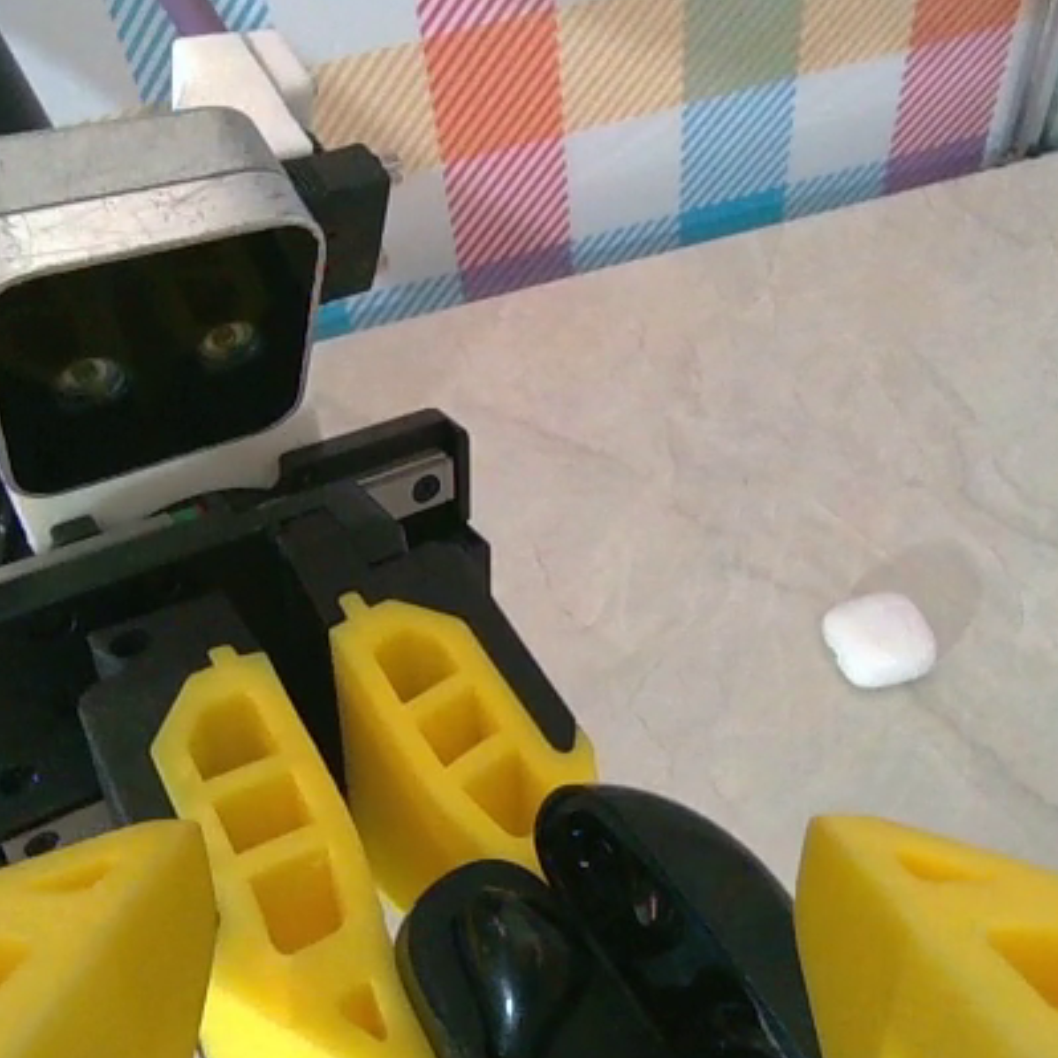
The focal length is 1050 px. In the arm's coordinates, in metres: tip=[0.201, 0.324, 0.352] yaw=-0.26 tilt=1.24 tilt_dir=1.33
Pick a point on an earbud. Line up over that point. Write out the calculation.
Earbud: pixel (507, 987)
Spot straight below the gripper: (521, 987)
Error right in the image ≈ -0.002 m
Error up in the image ≈ 0.000 m
Image right, in the arm's axes = (cos(yaw), sin(yaw)) = (cos(-0.26), sin(-0.26)) = (0.966, -0.257)
Image up, in the arm's axes = (-sin(yaw), cos(yaw)) = (0.257, 0.966)
Move = error right × image right + error up × image up = -0.002 × (0.966, -0.257) + 0.000 × (0.257, 0.966) = (-0.002, 0.001) m
Target = tip + move = (0.201, 0.324) + (-0.002, 0.001) = (0.199, 0.325) m
Distance to move = √((-0.002)² + 0.001²) = 0.002 m
Already lined up (within 0.02 m)? 0.002 < 0.02, so yes
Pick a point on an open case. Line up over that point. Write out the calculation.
Open case: pixel (685, 955)
Spot straight below the gripper: (521, 987)
Error right in the image ≈ 0.018 m
Error up in the image ≈ 0.003 m
Image right, in the arm's axes = (cos(yaw), sin(yaw)) = (cos(-0.26), sin(-0.26)) = (0.966, -0.257)
Image up, in the arm's axes = (-sin(yaw), cos(yaw)) = (0.257, 0.966)
Move = error right × image right + error up × image up = 0.018 × (0.966, -0.257) + 0.003 × (0.257, 0.966) = (0.018, -0.002) m
Target = tip + move = (0.201, 0.324) + (0.018, -0.002) = (0.219, 0.322) m
Distance to move = √(0.018² + (-0.002)²) = 0.018 m
Already lined up (within 0.02 m)? 0.018 < 0.02, so yes
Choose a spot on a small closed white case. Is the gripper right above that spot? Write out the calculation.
Small closed white case: pixel (881, 637)
Spot straight below the gripper: (521, 987)
Error right in the image ≈ 0.155 m
Error up in the image ≈ 0.243 m
Image right, in the arm's axes = (cos(yaw), sin(yaw)) = (cos(-0.26), sin(-0.26)) = (0.966, -0.257)
Image up, in the arm's axes = (-sin(yaw), cos(yaw)) = (0.257, 0.966)
Move = error right × image right + error up × image up = 0.155 × (0.966, -0.257) + 0.243 × (0.257, 0.966) = (0.212, 0.195) m
Target = tip + move = (0.201, 0.324) + (0.212, 0.195) = (0.413, 0.519) m
Distance to move = √(0.212² + 0.195²) = 0.288 m
Lined up (within 0.02 m)? 0.288 ≥ 0.02, so no
